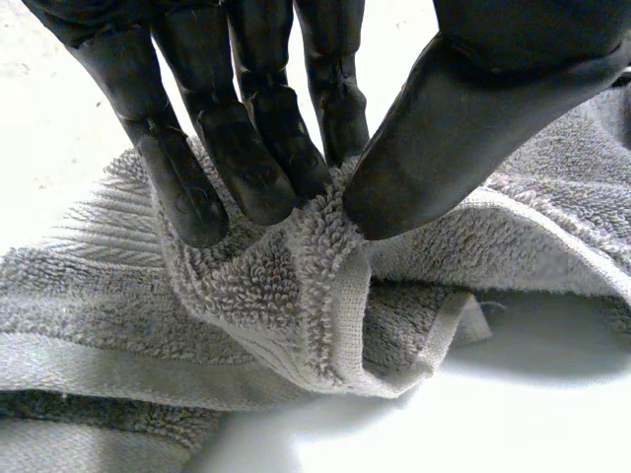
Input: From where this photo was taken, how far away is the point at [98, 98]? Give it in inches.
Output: The point at [98, 98] sits about 23.7 inches away.
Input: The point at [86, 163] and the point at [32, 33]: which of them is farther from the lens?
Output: The point at [86, 163] sits farther back.
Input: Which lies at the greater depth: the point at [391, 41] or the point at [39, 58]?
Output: The point at [391, 41] is the more distant one.
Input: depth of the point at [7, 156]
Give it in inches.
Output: It's roughly 22.4 inches from the lens.
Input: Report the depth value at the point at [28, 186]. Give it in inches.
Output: 23.3 inches.
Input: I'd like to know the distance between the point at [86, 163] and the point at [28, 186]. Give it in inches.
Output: About 3.5 inches, straight-line.
